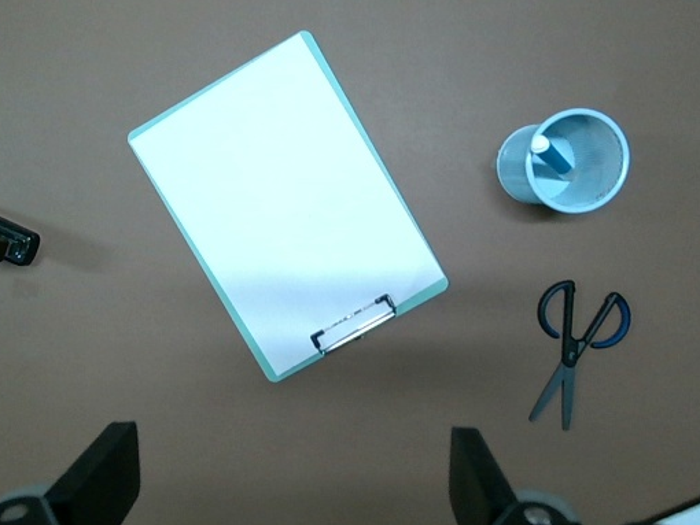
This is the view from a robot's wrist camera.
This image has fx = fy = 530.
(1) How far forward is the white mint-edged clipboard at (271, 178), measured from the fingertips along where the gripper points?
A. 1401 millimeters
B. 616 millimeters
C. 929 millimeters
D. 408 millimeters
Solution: D.
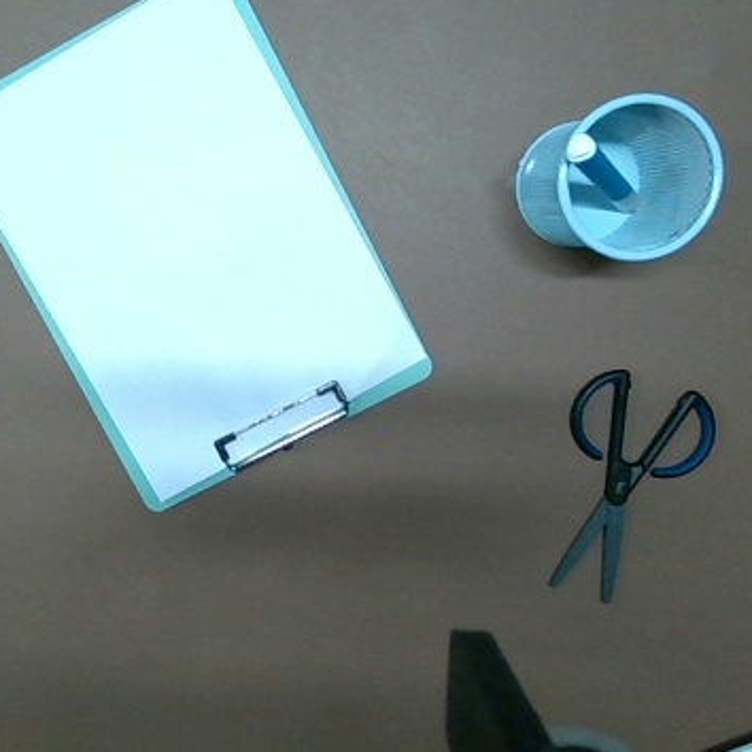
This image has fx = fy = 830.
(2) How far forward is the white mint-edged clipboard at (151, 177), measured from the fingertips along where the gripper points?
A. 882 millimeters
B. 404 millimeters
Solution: B.
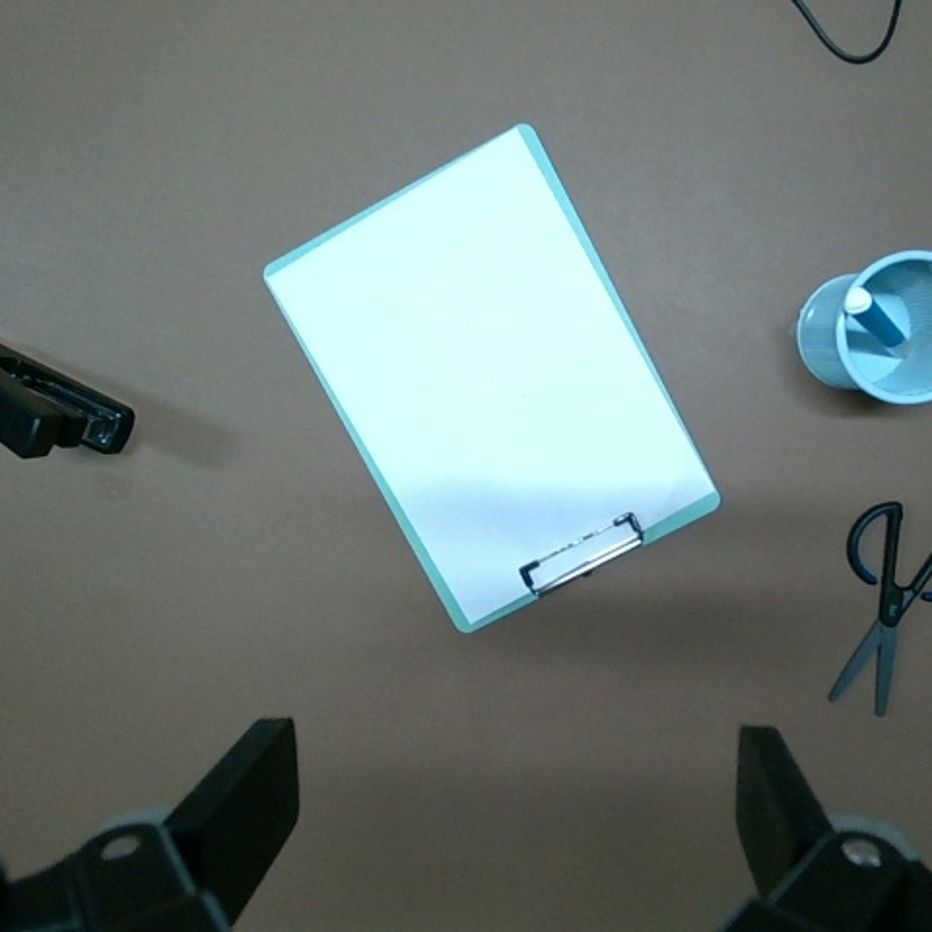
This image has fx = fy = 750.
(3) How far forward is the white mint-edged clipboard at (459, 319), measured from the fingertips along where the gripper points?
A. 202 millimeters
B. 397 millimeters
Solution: B.
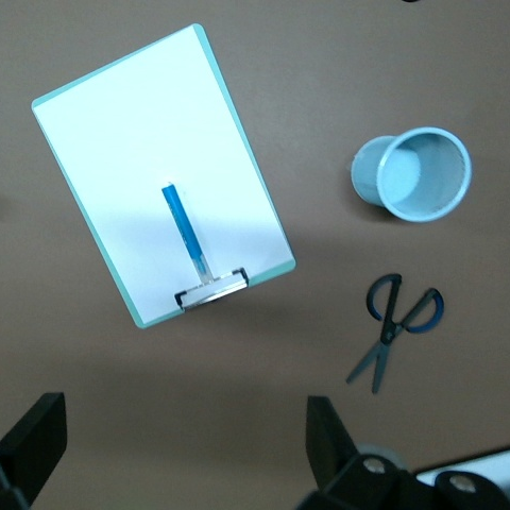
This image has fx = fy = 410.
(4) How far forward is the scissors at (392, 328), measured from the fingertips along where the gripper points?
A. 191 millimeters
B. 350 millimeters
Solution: B.
